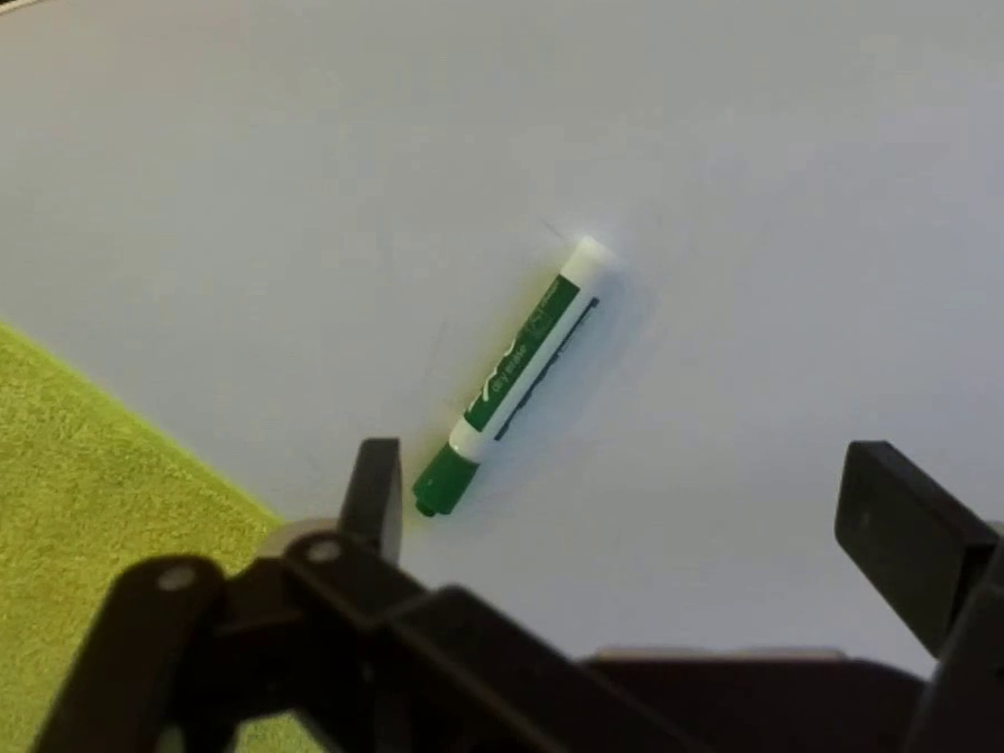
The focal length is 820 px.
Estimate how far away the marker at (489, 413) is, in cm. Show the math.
Physical size ≈ 12.2 cm
Edges: (422, 511), (605, 249)
Size in the image = sqrt((605 - 422)^2 + (511 - 249)^2) = 320 px
Depth = focal length * physical size / size in the image = 820 * 12.2 / 320 = 31.3 cm
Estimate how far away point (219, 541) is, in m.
0.32
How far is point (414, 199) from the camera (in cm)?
29.3
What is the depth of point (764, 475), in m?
0.34
